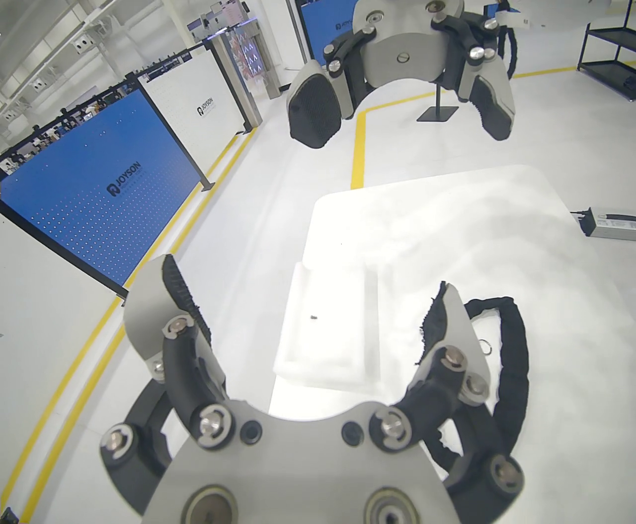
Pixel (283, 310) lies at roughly 1.32m from the camera.
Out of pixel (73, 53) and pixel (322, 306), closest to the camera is pixel (322, 306).
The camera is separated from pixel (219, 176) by 2.82m.
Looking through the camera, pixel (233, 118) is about 3.24m away.
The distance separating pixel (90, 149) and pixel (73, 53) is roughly 4.54m.
